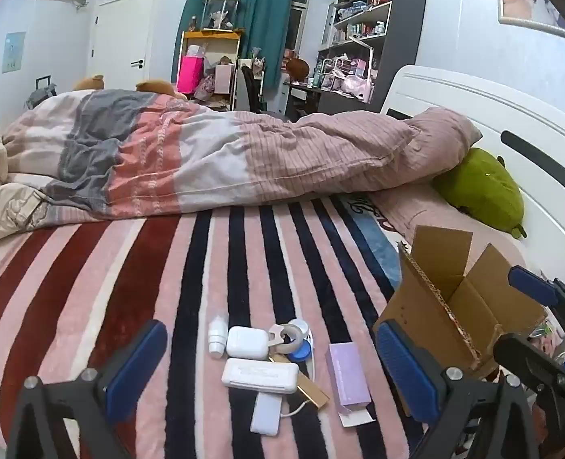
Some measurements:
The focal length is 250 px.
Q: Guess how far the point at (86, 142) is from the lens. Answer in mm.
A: The point at (86, 142) sits about 438 millimetres away.
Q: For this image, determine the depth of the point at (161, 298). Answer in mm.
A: Somewhere near 310 millimetres.
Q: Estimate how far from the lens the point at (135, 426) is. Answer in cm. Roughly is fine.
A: Depth: 16 centimetres.
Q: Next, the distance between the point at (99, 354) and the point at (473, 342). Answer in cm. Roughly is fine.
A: Just about 52 centimetres.
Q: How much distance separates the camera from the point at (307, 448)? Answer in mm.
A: It's roughly 182 millimetres from the lens.
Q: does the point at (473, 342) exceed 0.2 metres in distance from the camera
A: yep
